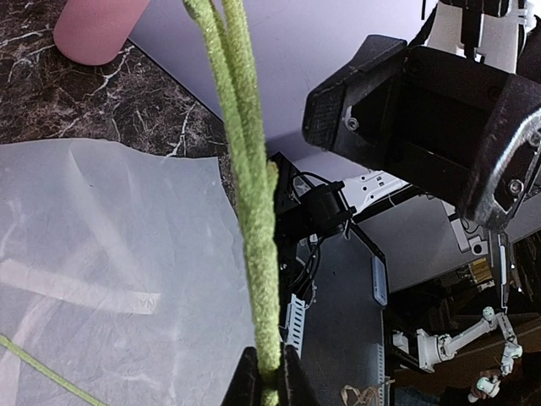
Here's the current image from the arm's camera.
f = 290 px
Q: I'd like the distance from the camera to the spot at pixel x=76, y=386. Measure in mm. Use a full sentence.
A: In this image, the depth of the spot at pixel x=76, y=386 is roughly 202 millimetres.
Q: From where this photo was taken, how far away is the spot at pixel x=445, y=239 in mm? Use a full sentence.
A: The spot at pixel x=445, y=239 appears at a camera distance of 978 millimetres.
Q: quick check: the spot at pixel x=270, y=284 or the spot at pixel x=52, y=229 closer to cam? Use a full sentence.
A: Of the two, the spot at pixel x=270, y=284 and the spot at pixel x=52, y=229, the one nearest the camera is the spot at pixel x=270, y=284.
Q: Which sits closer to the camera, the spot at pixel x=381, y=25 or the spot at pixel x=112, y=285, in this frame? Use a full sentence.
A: Looking at the spot at pixel x=381, y=25 and the spot at pixel x=112, y=285, the camera sits closer to the spot at pixel x=112, y=285.
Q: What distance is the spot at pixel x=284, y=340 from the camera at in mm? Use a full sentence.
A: The distance from the camera to the spot at pixel x=284, y=340 is 438 millimetres.
